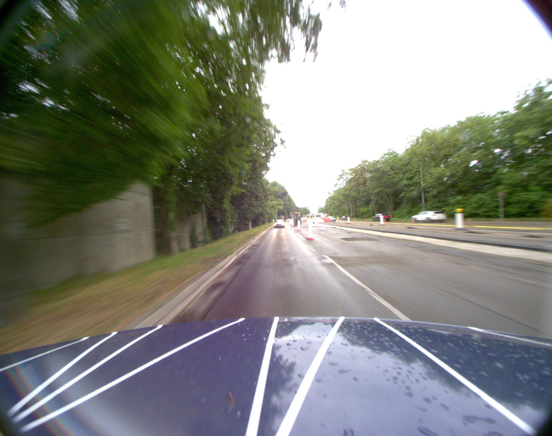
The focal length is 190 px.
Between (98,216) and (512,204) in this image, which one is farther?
(512,204)

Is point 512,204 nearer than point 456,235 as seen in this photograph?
No

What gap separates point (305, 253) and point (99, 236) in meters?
7.63

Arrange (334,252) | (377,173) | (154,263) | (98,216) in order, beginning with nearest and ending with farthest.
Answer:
1. (98,216)
2. (154,263)
3. (334,252)
4. (377,173)

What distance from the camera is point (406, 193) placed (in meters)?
36.0

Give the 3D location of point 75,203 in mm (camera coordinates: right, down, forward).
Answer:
(-6031, -489, 5813)

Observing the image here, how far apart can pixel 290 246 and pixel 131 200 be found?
773cm

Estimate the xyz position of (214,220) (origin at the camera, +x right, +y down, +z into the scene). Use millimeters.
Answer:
(-5908, 19, 18412)

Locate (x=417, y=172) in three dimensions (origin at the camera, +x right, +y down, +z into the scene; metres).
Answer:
(24.78, -8.49, 34.27)

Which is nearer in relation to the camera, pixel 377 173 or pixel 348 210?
pixel 377 173

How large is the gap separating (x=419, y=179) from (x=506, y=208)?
11445 mm

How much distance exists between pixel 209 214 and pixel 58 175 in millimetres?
12653

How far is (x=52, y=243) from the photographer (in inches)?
211

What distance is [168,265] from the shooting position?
6.80m

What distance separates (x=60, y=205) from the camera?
5586mm

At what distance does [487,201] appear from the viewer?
72.5ft

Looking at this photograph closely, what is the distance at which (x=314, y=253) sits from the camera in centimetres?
871

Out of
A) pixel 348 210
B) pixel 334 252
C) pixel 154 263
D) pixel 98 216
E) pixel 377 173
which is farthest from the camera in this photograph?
pixel 348 210

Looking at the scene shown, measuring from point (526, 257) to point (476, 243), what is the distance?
2.54 metres

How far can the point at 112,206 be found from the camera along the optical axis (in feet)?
21.7

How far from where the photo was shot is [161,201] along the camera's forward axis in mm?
9476

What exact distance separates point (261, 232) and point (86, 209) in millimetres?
16597

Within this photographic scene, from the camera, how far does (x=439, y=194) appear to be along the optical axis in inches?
1139
